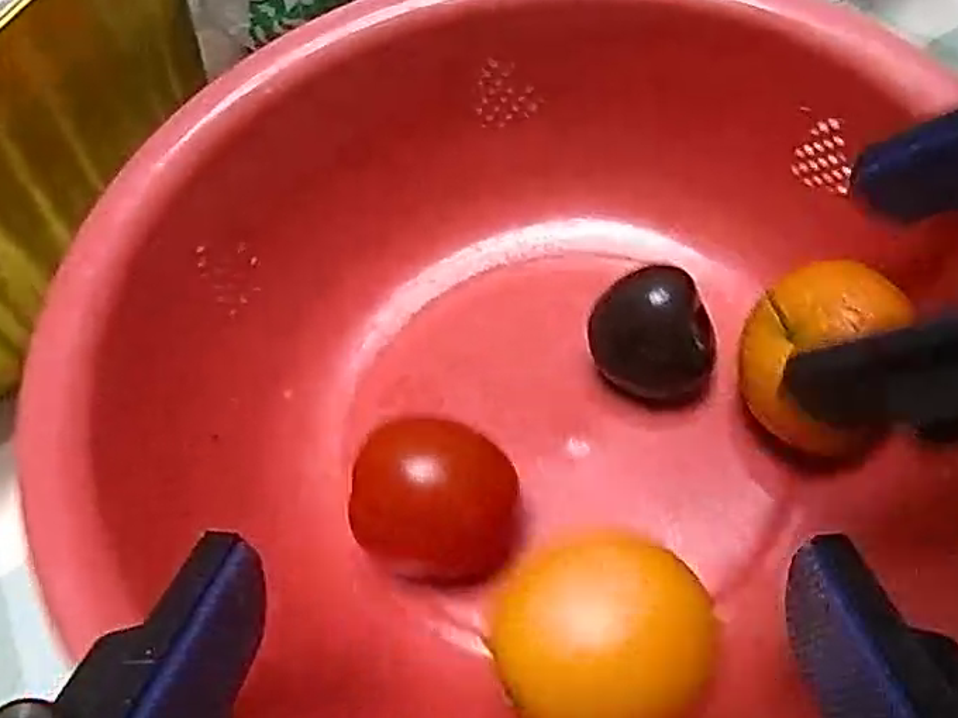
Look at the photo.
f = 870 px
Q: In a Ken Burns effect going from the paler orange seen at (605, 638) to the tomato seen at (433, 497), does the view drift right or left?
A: Left.
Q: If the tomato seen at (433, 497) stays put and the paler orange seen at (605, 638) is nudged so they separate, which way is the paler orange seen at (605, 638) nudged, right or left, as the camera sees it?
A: Right.
